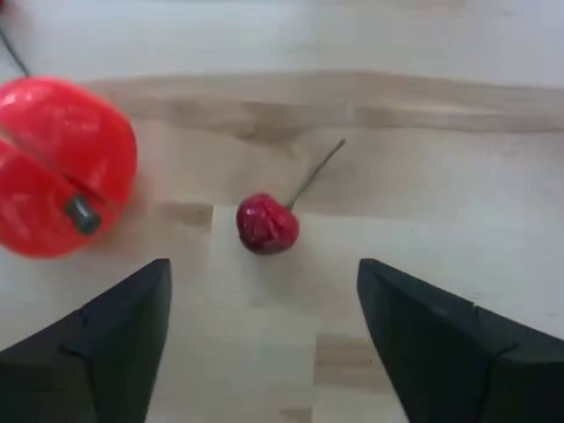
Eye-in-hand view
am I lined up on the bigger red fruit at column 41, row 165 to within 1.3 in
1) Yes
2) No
2
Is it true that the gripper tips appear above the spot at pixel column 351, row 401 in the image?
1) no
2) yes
2
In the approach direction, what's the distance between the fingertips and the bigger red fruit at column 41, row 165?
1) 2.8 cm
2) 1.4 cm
2
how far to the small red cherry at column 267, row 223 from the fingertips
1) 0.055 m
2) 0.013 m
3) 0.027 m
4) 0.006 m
3
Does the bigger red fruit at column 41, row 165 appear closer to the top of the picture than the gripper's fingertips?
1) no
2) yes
2
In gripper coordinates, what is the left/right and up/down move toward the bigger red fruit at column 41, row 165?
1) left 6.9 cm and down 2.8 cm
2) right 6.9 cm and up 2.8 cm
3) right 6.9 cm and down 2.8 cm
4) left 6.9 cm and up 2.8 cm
4
